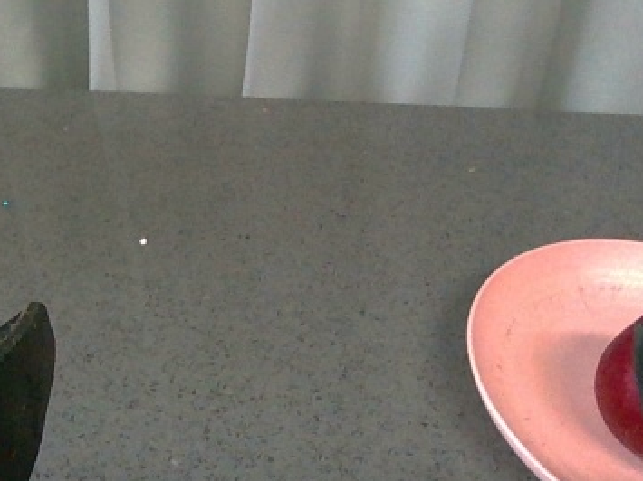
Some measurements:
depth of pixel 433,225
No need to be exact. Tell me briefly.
Relative to the camera, pixel 433,225 sits at a depth of 552 millimeters.
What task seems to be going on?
The gripper seems to be picking up or placing a round item at a dish.
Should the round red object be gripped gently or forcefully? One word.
Gently
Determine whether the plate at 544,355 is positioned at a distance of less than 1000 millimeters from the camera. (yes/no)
Yes
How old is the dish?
I can't tell the dish's age from a photo.
